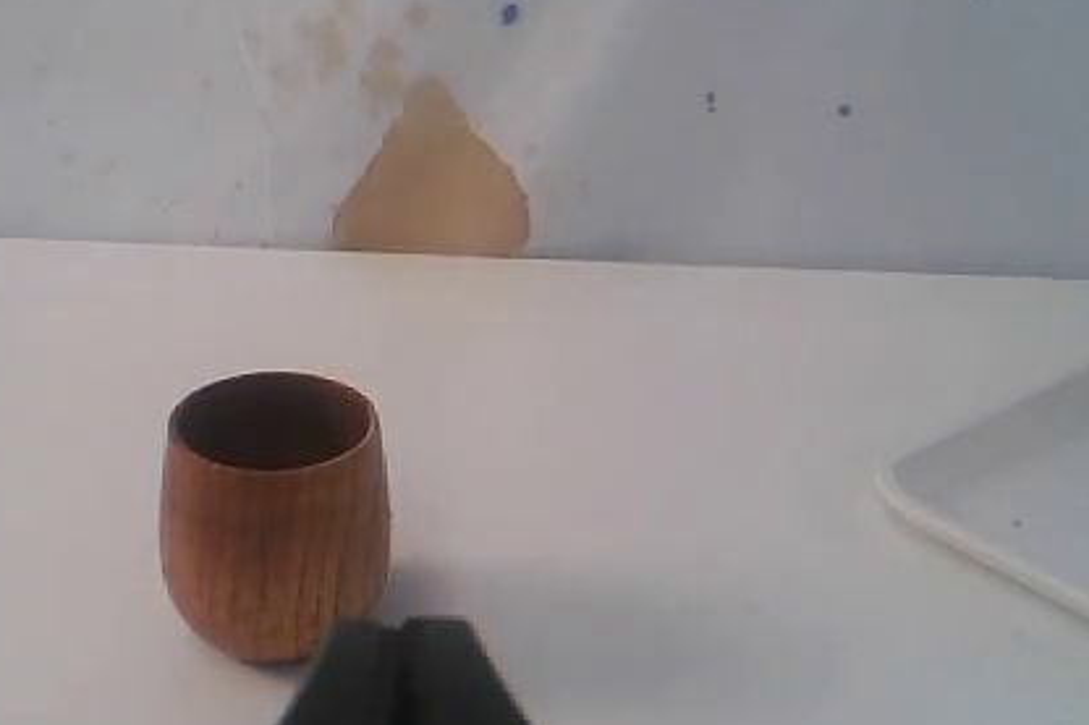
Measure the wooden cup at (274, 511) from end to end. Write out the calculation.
Actual size ≈ 9.5 cm
Edge pixels: (274, 372), (274, 660)
Size in the image = 660 - 372 = 288 px
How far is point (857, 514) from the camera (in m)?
0.50
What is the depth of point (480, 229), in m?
0.72
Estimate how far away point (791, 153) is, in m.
0.69
